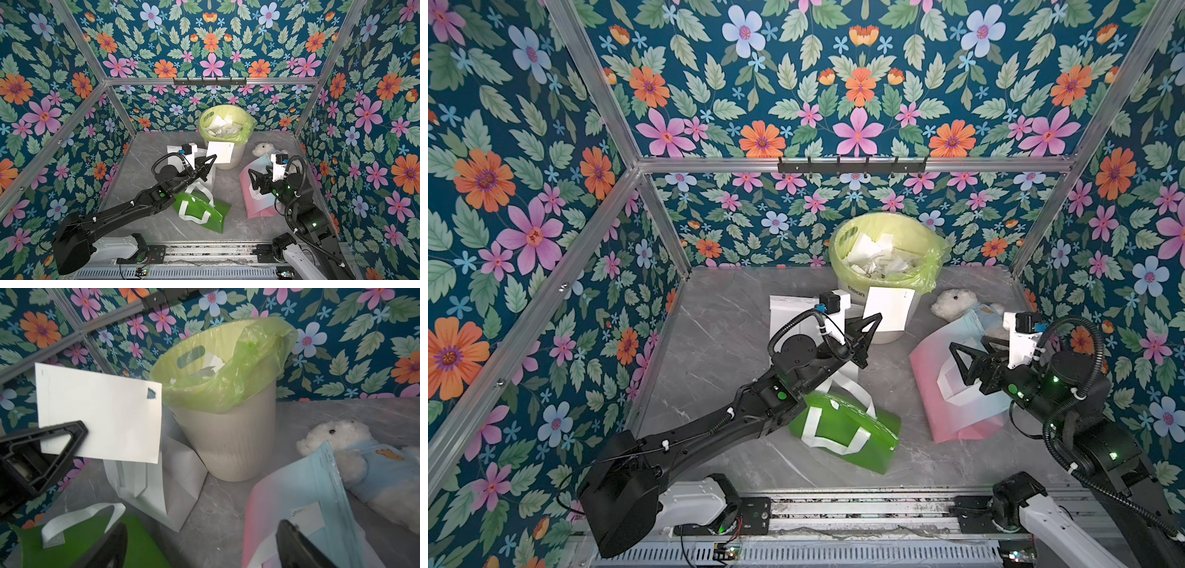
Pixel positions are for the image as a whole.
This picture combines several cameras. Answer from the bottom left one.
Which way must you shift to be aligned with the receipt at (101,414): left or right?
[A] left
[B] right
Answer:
[A] left
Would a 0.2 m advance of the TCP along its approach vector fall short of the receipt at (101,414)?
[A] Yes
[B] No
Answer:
[B] No
